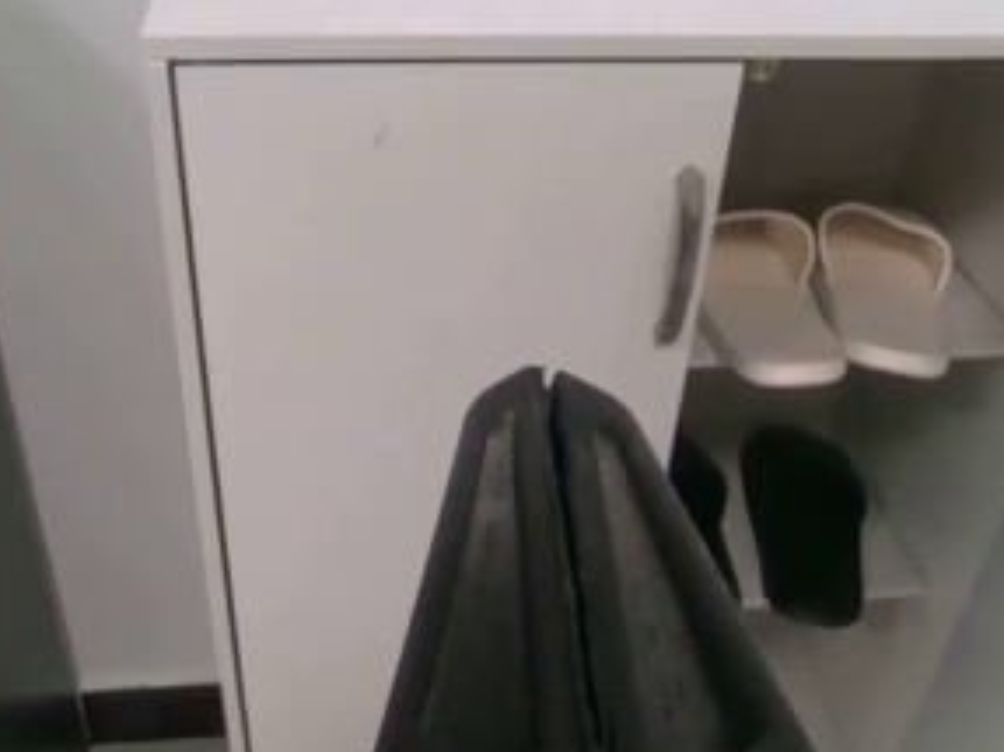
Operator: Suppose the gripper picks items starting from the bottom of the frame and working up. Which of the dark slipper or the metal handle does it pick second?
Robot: the metal handle
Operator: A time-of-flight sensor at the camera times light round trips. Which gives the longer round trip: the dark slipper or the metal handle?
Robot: the dark slipper
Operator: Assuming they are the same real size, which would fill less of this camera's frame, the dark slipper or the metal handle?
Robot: the dark slipper
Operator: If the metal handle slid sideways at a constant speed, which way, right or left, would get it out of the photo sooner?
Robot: right
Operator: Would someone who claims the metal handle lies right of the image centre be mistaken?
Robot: no
